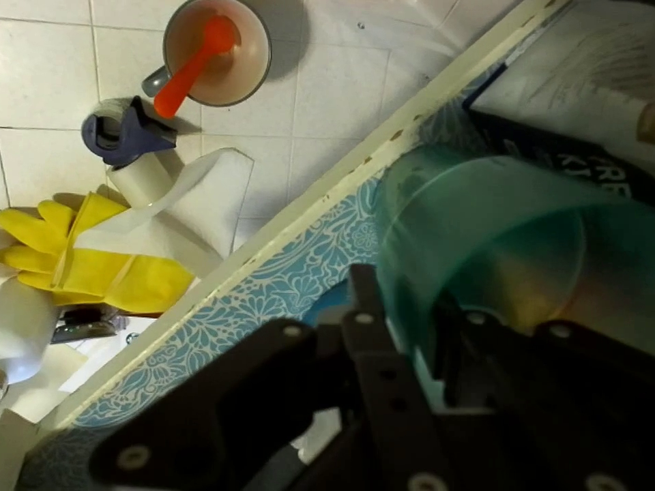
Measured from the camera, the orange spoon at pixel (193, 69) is 0.466 m away.
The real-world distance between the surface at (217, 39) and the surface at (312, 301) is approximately 0.338 m.
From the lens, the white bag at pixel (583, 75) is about 0.186 m away.
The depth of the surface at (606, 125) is 0.174 m.
